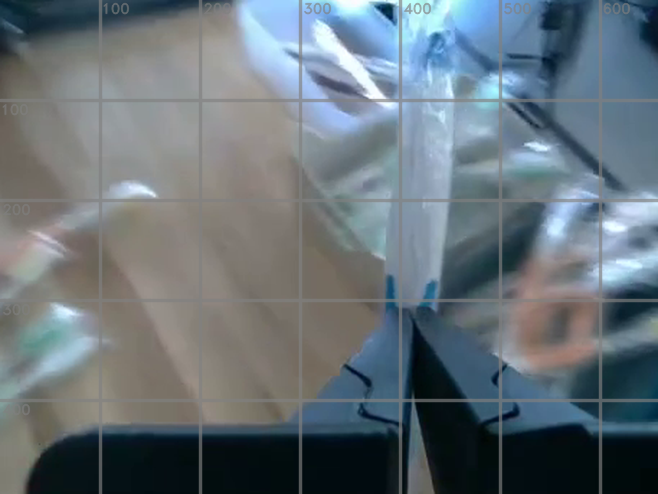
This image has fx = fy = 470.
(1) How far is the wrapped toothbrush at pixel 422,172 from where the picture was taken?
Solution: 4.5 inches
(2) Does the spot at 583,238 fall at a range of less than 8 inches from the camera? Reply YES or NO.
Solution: NO
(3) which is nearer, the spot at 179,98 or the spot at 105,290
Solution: the spot at 105,290
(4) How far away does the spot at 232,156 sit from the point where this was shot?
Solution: 16.9 inches
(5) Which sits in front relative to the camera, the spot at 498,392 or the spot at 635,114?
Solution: the spot at 498,392
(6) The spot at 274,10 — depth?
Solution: 18.5 inches
